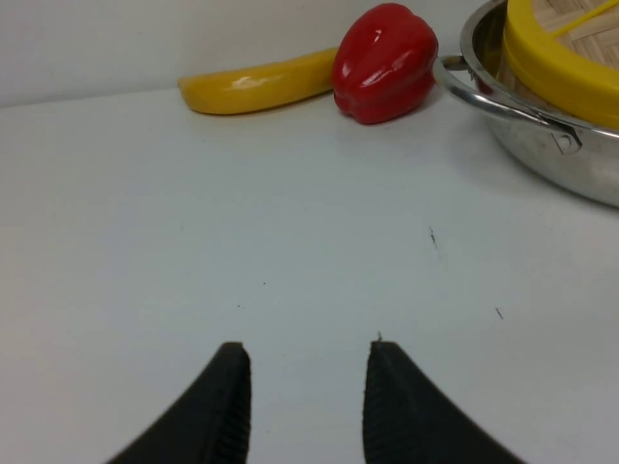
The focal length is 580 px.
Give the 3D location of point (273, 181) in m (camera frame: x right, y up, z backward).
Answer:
(-0.026, 0.036, -0.417)

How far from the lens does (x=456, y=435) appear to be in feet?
0.268

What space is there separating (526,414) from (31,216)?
335mm

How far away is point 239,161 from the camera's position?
440mm

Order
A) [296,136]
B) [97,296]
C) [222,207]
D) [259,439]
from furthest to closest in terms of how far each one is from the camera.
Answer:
[296,136] > [222,207] > [97,296] > [259,439]

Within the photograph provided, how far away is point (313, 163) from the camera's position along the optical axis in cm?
43.1

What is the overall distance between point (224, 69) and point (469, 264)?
325 mm

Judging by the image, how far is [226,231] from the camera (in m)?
0.375

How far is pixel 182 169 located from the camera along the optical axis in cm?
43.7

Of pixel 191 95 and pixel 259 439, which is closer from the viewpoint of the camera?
pixel 259 439

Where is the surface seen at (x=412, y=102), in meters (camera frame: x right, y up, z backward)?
(0.082, 0.103, -0.466)

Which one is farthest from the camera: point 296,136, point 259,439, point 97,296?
point 296,136

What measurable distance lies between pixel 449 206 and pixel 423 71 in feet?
0.424

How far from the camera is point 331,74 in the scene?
50.4cm

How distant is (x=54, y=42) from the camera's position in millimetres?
515

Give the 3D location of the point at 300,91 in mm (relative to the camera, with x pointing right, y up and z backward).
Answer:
(-7, 120, -499)

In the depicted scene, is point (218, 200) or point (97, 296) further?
point (218, 200)

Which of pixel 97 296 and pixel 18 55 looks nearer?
pixel 97 296

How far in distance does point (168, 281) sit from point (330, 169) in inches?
5.84

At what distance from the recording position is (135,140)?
0.476 metres

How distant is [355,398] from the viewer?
0.274 m

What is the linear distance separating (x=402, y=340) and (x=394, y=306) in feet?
0.078

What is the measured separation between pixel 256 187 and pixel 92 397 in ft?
0.611
